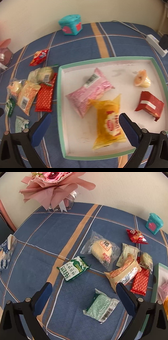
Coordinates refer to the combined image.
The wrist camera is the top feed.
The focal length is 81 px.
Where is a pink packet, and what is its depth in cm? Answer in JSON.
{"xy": [89, 90], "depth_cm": 15.9}
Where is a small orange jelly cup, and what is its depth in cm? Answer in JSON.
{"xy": [141, 80], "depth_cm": 15.5}
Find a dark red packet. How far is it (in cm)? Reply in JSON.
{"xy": [149, 106], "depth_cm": 13.7}
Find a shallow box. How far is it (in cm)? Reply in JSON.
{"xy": [60, 96], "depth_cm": 18.6}
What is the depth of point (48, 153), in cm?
15.8
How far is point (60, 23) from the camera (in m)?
0.238
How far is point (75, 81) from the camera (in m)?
0.216
